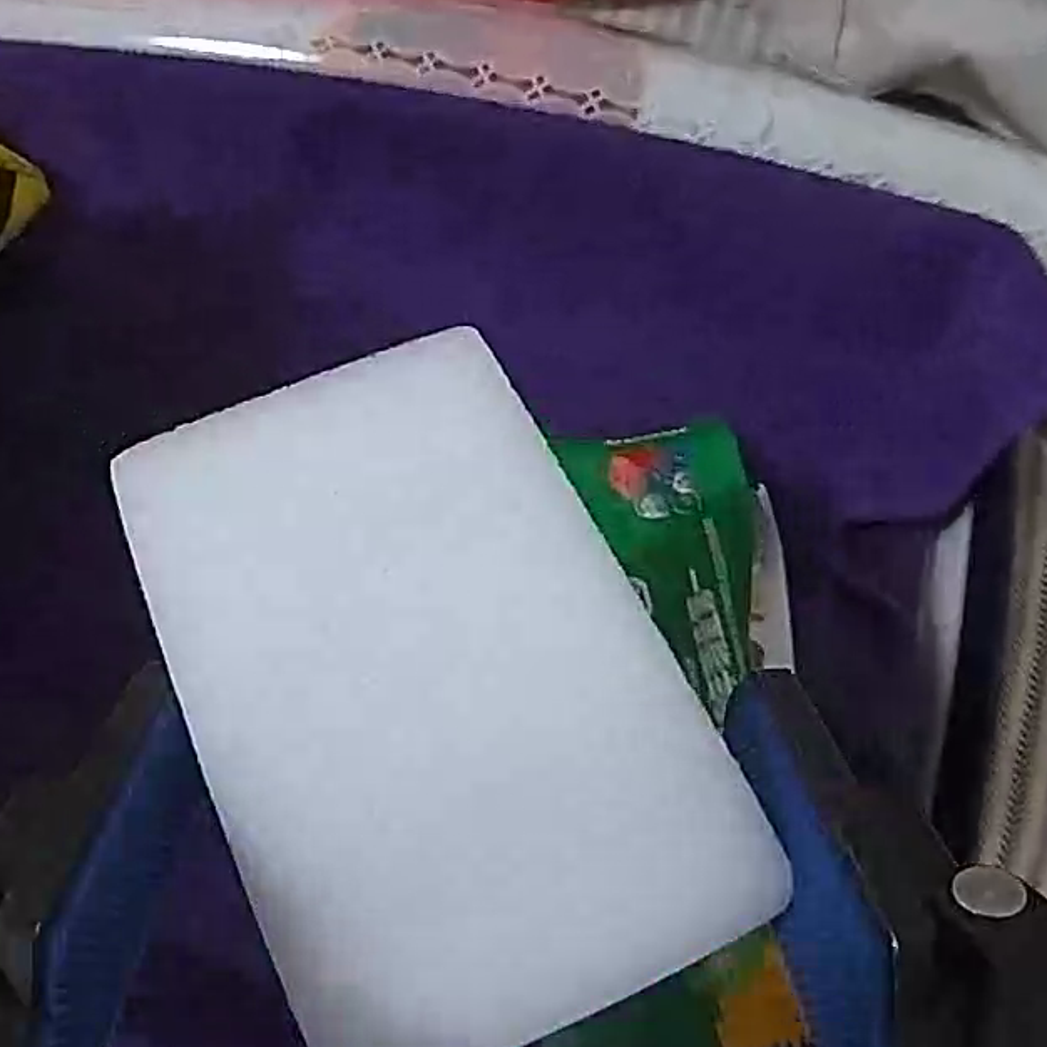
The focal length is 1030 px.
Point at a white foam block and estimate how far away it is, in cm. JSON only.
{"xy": [485, 812], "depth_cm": 9.2}
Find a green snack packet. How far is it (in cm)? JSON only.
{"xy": [671, 500], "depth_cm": 19.7}
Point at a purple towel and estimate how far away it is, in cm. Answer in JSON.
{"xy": [243, 229], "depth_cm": 25.3}
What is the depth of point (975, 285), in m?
0.20
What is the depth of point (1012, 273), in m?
0.19
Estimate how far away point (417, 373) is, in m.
0.12
